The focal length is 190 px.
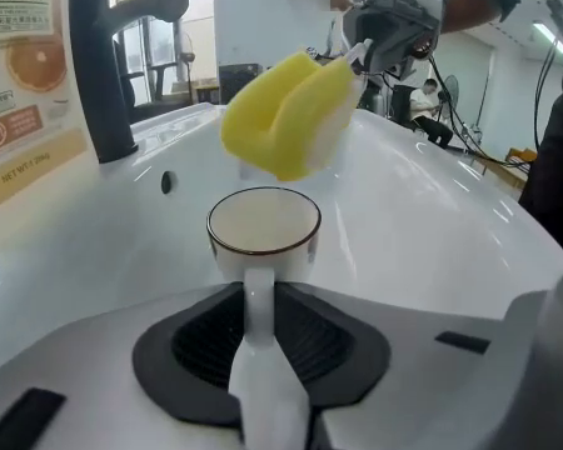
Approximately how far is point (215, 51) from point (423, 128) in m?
3.62

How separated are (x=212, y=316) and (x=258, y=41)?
148.03 inches

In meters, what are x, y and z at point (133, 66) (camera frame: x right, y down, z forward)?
(-3.203, -3.372, 2.440)

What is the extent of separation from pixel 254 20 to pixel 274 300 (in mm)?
3867

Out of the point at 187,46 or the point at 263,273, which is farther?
the point at 187,46

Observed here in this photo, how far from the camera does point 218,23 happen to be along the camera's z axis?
1.97 m

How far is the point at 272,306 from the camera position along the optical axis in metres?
0.11

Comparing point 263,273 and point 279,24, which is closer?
point 263,273

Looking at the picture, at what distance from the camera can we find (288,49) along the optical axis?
2321mm

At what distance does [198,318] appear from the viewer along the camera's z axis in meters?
0.07

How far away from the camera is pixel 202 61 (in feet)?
8.16

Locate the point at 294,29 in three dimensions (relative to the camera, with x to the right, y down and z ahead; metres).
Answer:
(0.329, -3.142, 2.095)

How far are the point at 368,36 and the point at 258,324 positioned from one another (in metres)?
0.31

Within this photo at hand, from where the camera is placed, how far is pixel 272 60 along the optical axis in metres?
2.45

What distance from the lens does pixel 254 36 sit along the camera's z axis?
85.49 inches

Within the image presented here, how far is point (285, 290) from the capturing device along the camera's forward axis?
0.10m
